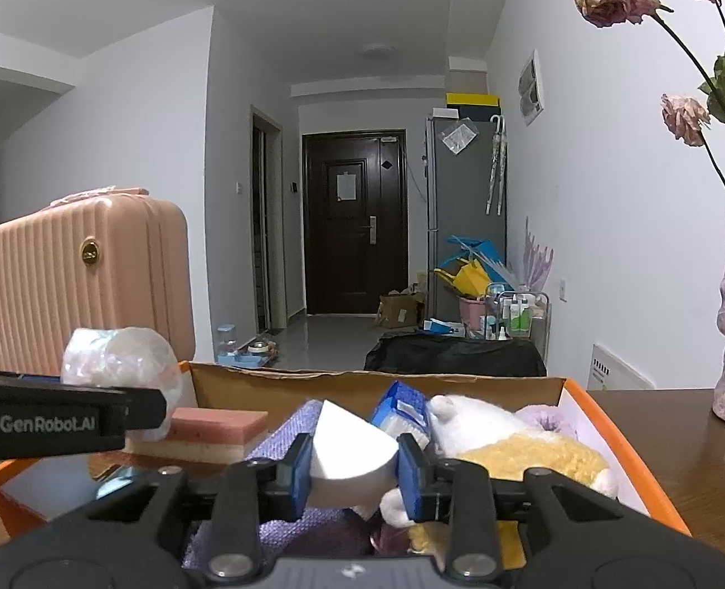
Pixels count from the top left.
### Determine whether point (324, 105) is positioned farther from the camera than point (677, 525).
Yes.

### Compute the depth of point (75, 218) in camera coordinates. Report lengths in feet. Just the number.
1.2

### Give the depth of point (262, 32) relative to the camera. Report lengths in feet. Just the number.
9.6

